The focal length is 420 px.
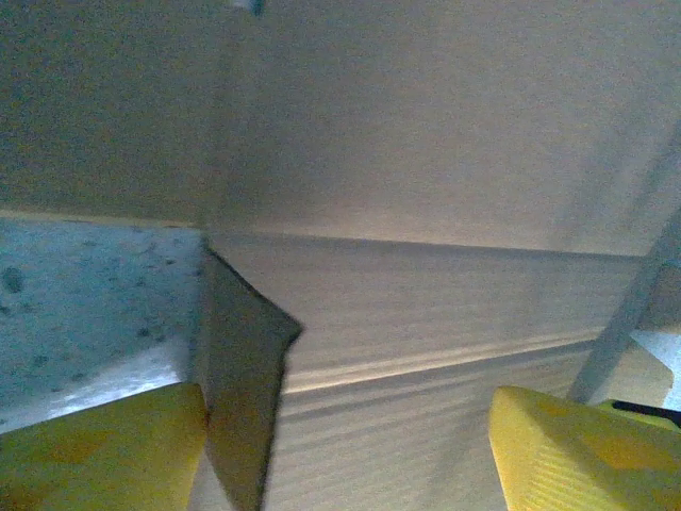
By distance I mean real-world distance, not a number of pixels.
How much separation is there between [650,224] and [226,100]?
0.243m

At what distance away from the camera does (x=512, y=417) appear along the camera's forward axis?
0.081 metres

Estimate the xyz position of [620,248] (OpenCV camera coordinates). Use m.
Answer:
(0.150, -0.003, 0.220)

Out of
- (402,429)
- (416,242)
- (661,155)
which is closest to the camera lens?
(416,242)

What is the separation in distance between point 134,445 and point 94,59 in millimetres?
72

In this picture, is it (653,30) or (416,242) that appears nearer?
(416,242)

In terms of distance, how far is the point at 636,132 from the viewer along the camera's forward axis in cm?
19.3

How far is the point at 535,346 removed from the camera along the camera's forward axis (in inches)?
8.03

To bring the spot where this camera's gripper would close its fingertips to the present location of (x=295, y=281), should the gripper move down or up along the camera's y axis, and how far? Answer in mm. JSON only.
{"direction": "up", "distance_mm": 27}

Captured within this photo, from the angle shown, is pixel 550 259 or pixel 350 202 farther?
pixel 550 259

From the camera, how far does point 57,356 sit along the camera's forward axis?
0.305ft

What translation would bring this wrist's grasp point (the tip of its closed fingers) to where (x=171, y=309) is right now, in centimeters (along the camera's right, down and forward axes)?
(-4.4, -2.1, 1.1)

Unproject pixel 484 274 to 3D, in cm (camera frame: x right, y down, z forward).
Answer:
(5.7, 0.8, 16.5)

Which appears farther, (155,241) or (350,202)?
(350,202)

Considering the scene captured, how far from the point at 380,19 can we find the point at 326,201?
0.164 ft

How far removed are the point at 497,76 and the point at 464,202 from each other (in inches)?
1.69

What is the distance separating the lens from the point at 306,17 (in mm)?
99

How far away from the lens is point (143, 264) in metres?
0.097

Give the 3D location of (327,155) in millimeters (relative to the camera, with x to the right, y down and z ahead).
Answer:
(-4, -27, 113)

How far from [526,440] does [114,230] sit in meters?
0.094

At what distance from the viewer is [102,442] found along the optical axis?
0.067 metres

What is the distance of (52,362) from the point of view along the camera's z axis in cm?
9.3

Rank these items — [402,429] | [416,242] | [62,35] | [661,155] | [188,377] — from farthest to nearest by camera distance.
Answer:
[661,155]
[402,429]
[416,242]
[188,377]
[62,35]

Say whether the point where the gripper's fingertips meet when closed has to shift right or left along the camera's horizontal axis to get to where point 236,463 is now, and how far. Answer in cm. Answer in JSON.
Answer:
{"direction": "left", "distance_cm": 2.1}

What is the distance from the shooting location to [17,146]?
0.078 meters

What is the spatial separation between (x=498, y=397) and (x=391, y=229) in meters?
0.061

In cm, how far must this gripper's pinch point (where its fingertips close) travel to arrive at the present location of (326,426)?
5.8
